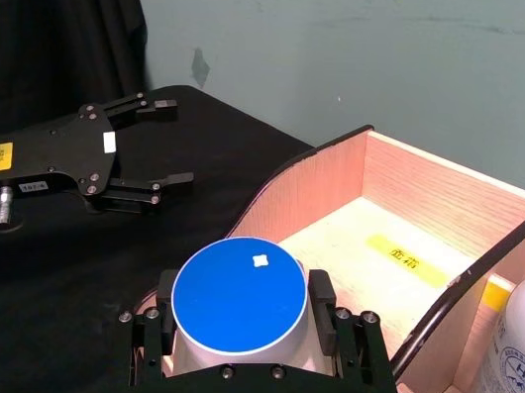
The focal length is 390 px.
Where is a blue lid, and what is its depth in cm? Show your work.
Pixel: (239, 294)
Endpoints: (172, 295), (306, 295)
Apparent size = 306 - 172 = 134 px
Actual size ~ 4.6 cm
Depth = focal length * actual size / apparent size = 390 * 4.6 / 134 = 13.4 cm
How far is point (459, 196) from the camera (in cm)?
22.1
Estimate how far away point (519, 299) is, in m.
0.118
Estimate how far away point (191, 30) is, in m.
0.711
